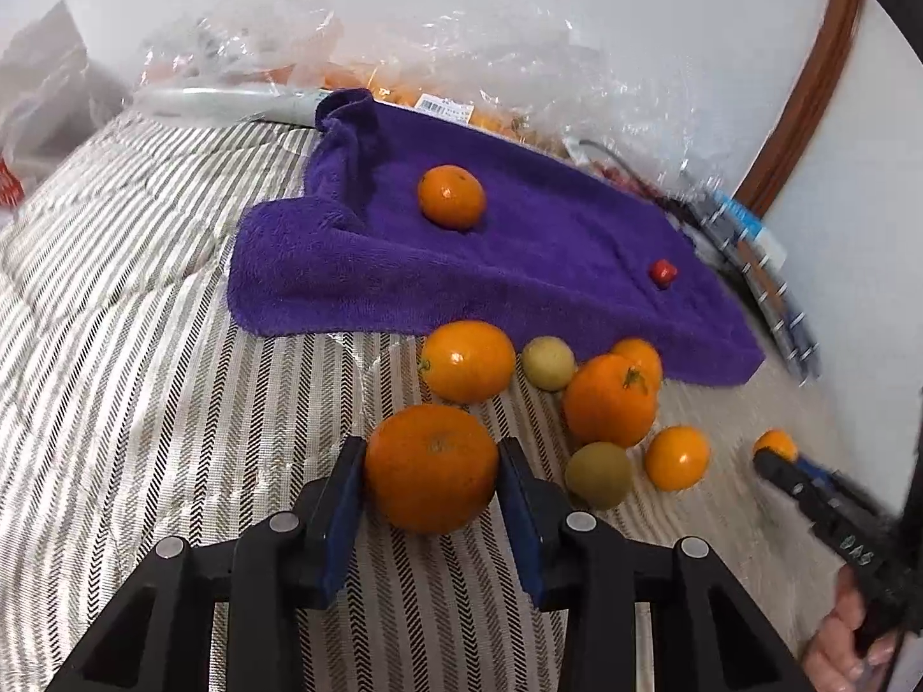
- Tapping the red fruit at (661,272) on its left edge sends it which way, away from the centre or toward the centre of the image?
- Away from the centre.
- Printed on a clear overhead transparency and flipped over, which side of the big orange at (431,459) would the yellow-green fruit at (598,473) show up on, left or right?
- Left.
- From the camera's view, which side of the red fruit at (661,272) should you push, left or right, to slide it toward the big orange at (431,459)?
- Right.
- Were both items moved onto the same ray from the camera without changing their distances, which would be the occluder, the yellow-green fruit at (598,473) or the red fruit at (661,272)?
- The yellow-green fruit.
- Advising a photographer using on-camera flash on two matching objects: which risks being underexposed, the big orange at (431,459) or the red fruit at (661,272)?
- The red fruit.
